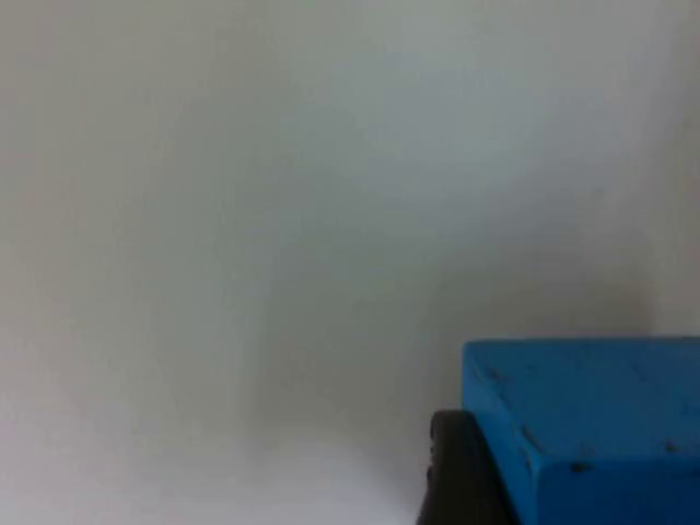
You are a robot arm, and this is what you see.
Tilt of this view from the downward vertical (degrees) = 16°
